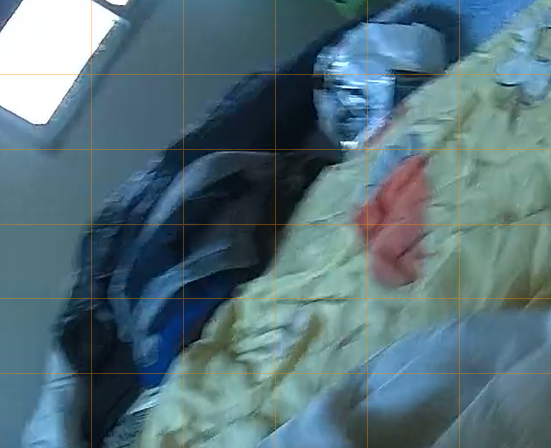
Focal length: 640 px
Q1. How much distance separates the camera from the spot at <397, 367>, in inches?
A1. 12.4 in

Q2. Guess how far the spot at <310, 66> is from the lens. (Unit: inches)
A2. 39.0 in

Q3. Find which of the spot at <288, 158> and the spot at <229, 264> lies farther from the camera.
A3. the spot at <288, 158>

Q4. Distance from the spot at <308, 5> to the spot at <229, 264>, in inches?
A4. 73.1 in

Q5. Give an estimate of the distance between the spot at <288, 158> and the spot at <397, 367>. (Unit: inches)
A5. 21.5 in

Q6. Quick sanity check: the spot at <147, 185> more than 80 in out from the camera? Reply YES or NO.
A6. NO

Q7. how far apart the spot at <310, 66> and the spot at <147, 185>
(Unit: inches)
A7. 13.3 in

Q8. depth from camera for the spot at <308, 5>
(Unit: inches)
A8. 91.6 in

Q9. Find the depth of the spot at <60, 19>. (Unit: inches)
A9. 83.1 in

